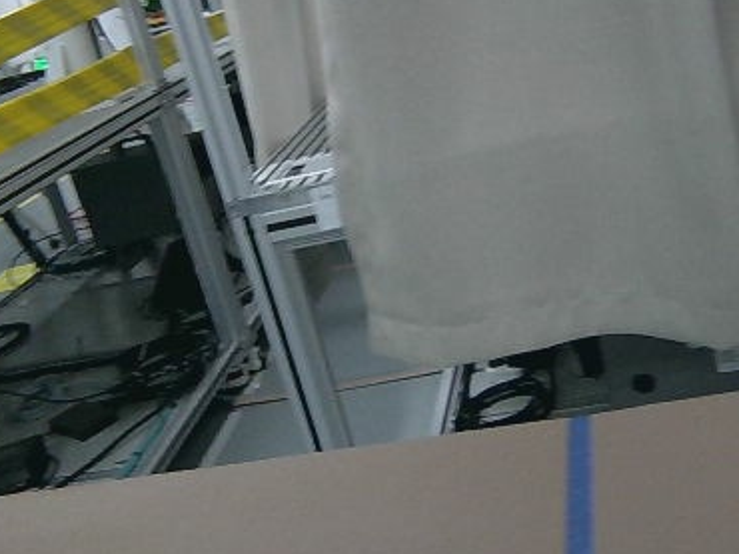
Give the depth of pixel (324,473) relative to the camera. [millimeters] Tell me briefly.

The camera is separated from pixel (324,473) by 460mm.

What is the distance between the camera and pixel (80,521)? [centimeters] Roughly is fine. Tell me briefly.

Along the camera's viewing axis, pixel (80,521) is 48cm out.

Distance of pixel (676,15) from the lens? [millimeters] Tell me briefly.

In camera coordinates, pixel (676,15) has a depth of 566mm.

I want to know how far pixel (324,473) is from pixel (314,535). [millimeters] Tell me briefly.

The actual distance between pixel (324,473) and pixel (314,535) is close to 45mm.

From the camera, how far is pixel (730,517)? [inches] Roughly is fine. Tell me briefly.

Relative to the camera, pixel (730,517) sits at a depth of 14in.

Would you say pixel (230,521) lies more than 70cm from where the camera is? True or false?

False.

